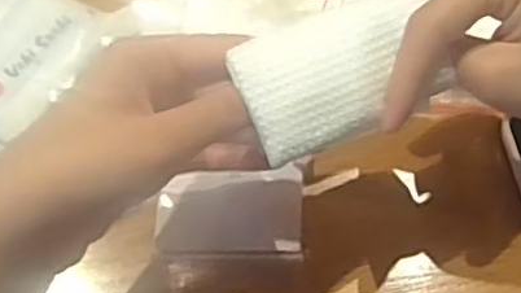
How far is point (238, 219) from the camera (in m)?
0.364
